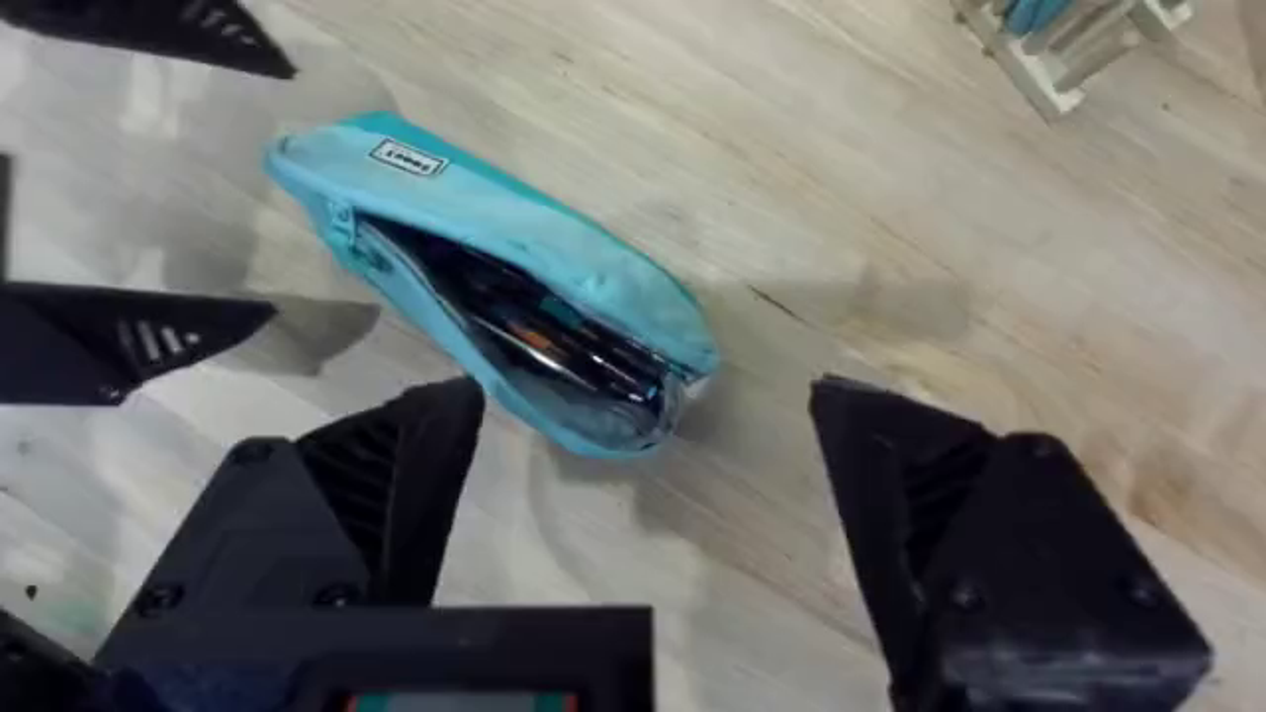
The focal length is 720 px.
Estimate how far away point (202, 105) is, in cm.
40.6
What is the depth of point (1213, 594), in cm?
38.2
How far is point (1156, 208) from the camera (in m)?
0.38
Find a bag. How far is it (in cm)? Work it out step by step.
Pixel: (495, 297)
Edge pixels: (312, 128), (679, 411)
Size in the image = √((679 − 312)² + (411 − 128)²) = 463 px
Physical size ≈ 22.8 cm
Depth = focal length × physical size ÷ size in the image = 720 × 22.8 ÷ 463 = 35.5 cm
